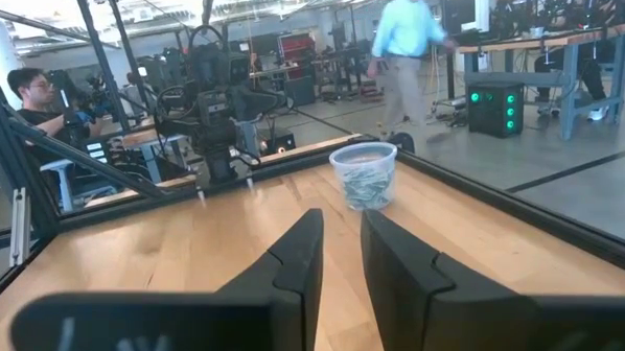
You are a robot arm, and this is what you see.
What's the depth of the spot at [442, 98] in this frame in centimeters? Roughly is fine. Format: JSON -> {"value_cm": 455}
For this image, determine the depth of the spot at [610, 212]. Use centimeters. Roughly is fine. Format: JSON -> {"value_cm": 181}
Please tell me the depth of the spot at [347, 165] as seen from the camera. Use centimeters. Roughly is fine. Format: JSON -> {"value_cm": 50}
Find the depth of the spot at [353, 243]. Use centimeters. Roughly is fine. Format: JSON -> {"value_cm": 45}
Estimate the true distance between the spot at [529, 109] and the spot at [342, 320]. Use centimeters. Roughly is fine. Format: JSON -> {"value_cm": 413}
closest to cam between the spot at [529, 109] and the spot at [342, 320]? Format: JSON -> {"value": "spot at [342, 320]"}
